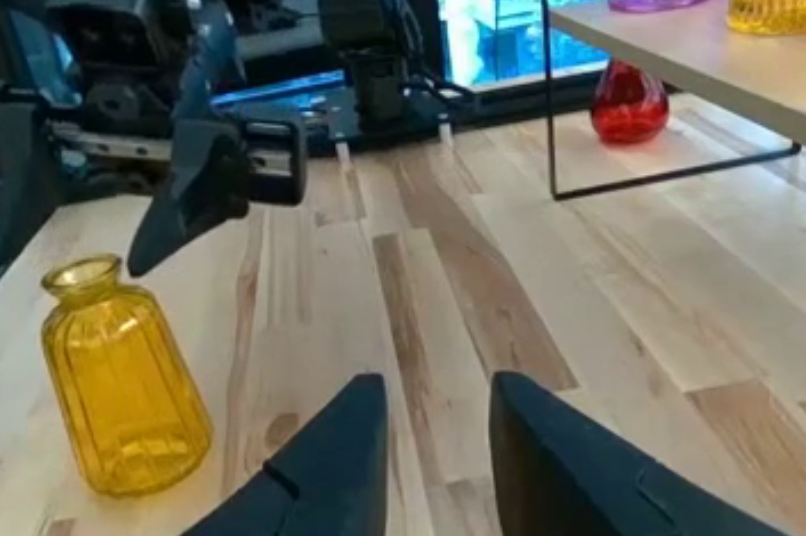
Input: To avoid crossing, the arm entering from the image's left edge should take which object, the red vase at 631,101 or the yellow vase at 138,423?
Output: the yellow vase
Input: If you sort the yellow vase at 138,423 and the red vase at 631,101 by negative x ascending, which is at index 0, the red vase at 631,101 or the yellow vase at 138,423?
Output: the red vase
